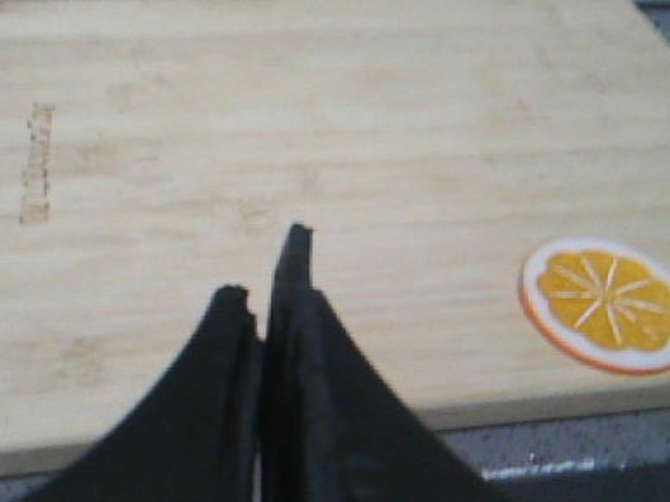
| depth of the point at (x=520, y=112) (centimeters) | 38 |
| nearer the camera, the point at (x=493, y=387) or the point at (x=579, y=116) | point at (x=493, y=387) |
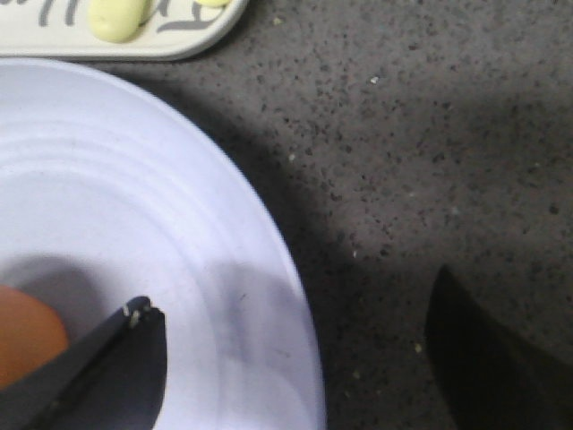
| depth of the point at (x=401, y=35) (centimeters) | 16 |
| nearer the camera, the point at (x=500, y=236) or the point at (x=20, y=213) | point at (x=500, y=236) |
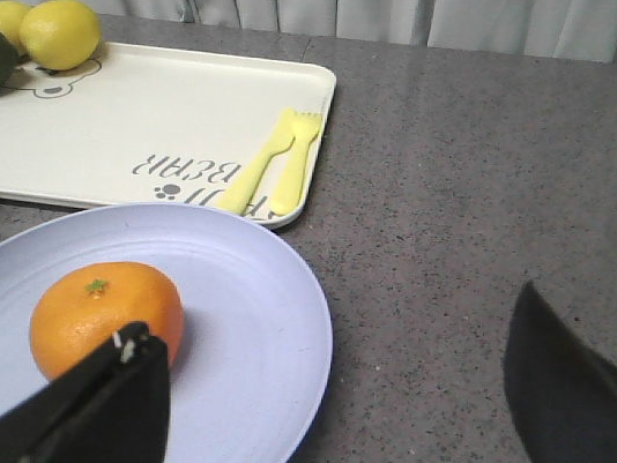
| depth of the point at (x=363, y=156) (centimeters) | 49 |
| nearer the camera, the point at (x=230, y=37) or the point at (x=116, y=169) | point at (x=116, y=169) |
